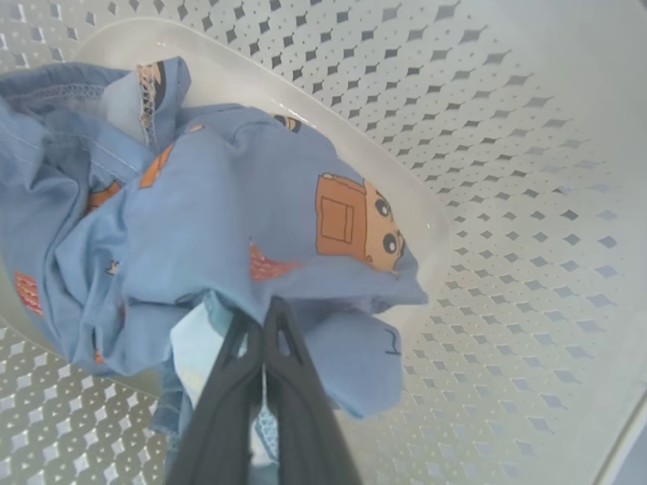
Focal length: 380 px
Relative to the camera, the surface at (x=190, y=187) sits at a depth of 10.7 centimeters.
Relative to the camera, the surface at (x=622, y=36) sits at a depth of 10.8 centimeters.
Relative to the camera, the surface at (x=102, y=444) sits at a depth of 14.0 centimeters.
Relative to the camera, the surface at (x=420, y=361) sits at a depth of 22.6 centimeters.
